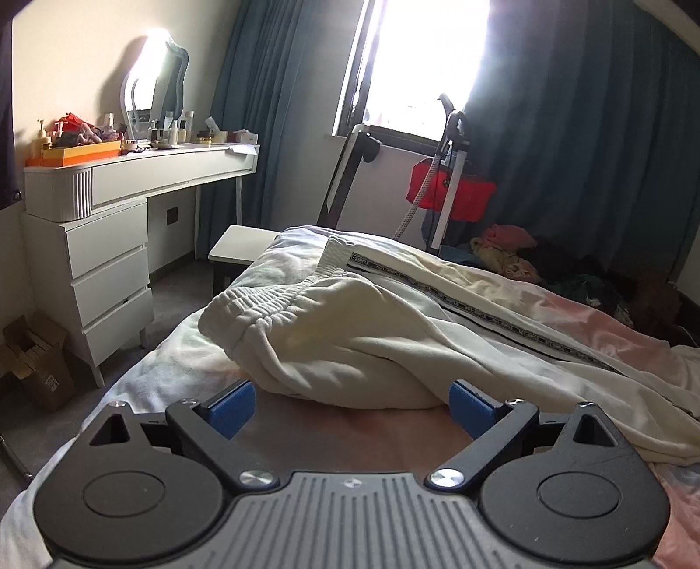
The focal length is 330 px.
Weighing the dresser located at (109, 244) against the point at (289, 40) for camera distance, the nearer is the dresser located at (109, 244).
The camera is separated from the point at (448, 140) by three feet.
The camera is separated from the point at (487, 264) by five feet.
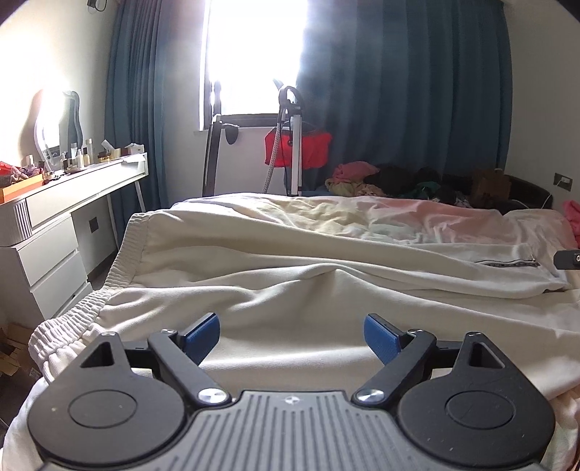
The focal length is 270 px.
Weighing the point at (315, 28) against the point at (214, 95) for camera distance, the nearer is the point at (315, 28).
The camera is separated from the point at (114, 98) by five feet.
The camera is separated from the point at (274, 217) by two feet.
